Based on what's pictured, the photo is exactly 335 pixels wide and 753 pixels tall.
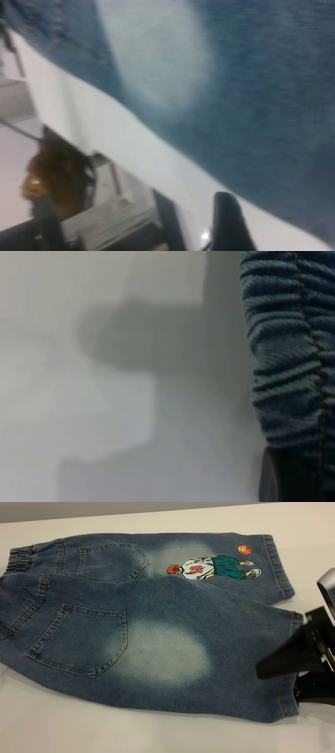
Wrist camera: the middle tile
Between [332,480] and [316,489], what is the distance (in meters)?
0.014

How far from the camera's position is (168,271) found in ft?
0.605

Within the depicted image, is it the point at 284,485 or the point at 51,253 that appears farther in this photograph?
the point at 51,253

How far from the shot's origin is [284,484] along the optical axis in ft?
0.330

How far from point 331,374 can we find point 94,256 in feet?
0.383

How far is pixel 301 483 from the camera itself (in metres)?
0.101

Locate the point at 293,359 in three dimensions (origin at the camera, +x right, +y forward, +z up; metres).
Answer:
(0.043, 0.134, 0.006)

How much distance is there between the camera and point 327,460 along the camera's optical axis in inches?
4.57

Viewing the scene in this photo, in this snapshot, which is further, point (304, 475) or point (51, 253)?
point (51, 253)

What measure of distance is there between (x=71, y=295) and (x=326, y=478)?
0.134m

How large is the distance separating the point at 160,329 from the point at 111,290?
0.029m

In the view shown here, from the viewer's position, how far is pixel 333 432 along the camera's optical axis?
0.125 metres

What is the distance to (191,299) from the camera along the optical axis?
18.5cm

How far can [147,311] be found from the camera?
185 mm

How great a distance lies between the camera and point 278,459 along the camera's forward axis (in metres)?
0.115

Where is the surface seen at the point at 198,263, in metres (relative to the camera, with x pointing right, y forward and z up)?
(0.014, 0.184, 0.052)

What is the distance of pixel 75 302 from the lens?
0.185 meters

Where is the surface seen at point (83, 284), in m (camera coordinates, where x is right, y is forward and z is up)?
(-0.039, 0.185, 0.043)

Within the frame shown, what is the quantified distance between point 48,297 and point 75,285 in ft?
0.044

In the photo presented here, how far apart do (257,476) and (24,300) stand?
0.455 feet
